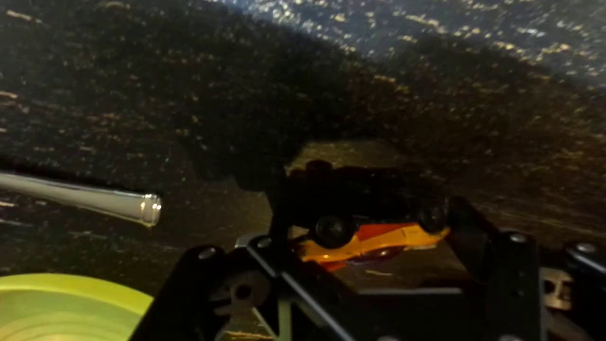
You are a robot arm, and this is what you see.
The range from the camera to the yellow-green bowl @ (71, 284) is 16.9 centimetres.
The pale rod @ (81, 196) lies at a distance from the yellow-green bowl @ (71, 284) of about 4.6 centimetres.
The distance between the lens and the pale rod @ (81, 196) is 15.7 centimetres.
